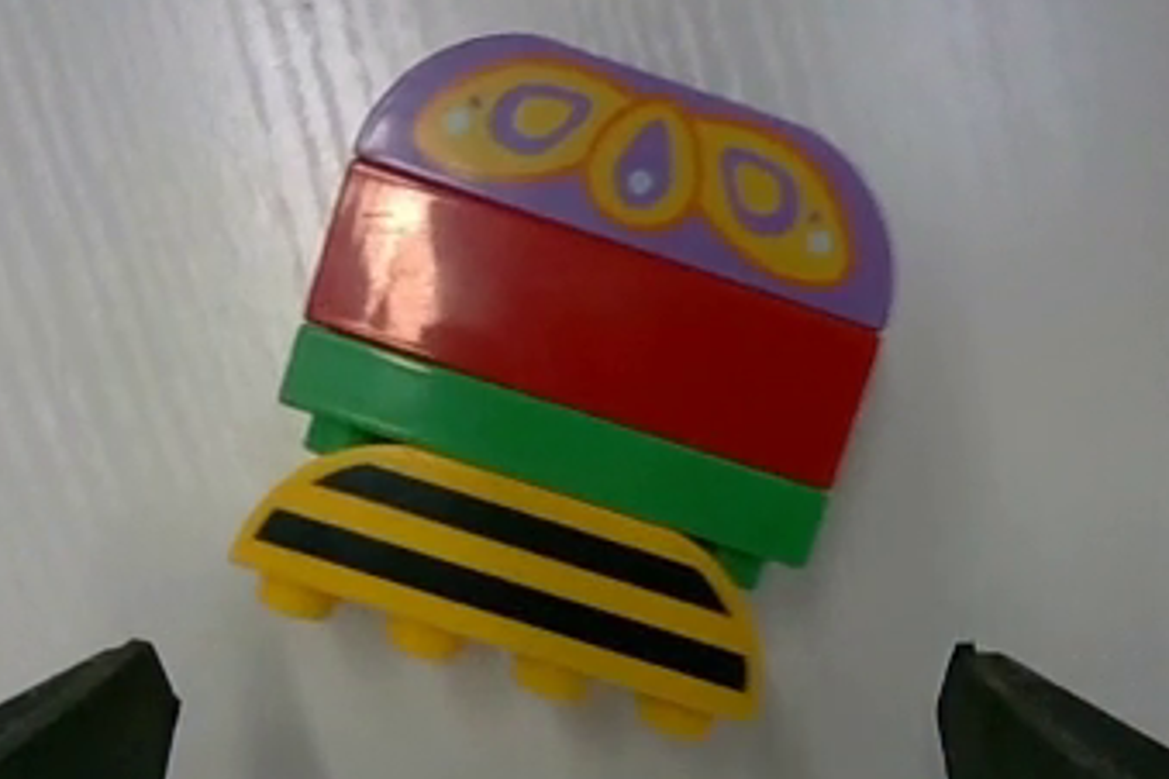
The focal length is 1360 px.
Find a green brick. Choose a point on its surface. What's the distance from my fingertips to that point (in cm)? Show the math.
Where the fingertips would meet: pixel (551, 691), depth ≈ 14.9 cm
Green brick: pixel (367, 391), depth ≈ 15.3 cm
Forward = object depth − fingertip depth = 15.3 − 14.9 = 0.4 cm
Right of the fingertips ≈ -2.1 cm
Down from the fingertips ≈ -3.3 cm
Total distance = √(forward² + right² + down²) = √(0.4² + (-2.1)² + (-3.3)²) = 3.9 cm
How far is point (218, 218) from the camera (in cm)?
18.0
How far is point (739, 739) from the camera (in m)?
0.19
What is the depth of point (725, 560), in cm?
16.0
